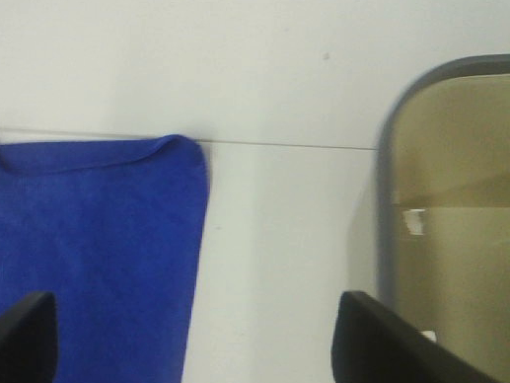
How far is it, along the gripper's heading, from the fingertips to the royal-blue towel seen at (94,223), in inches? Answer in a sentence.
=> The fingertips would draw level with the royal-blue towel after a forward move of 13.1 inches.
